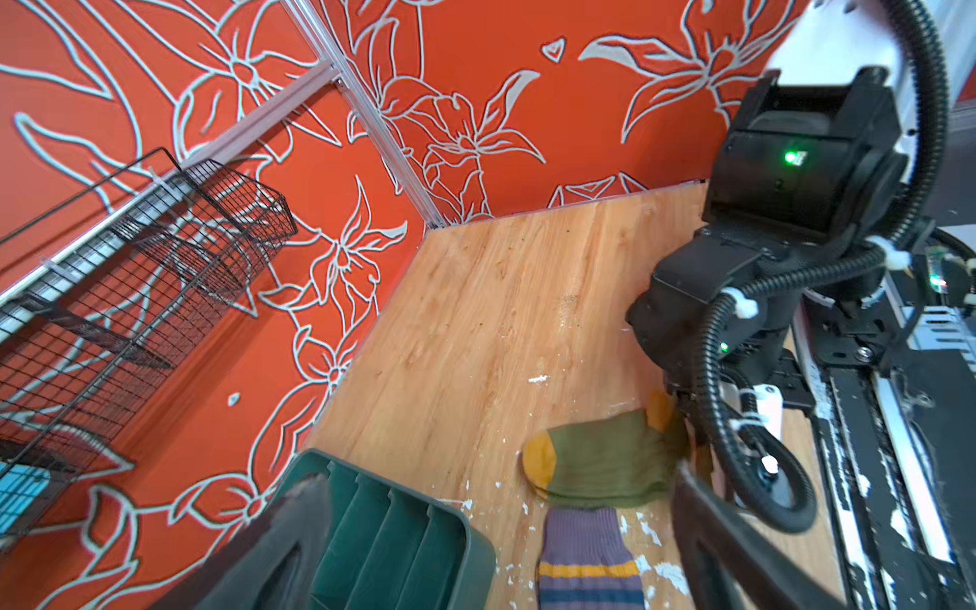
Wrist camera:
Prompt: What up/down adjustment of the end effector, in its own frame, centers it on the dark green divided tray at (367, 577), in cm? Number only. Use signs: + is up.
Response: -32.0

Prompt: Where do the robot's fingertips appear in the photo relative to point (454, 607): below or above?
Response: above

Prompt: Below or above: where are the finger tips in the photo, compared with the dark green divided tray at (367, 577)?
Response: above

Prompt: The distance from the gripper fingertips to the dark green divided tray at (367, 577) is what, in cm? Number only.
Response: 37.2

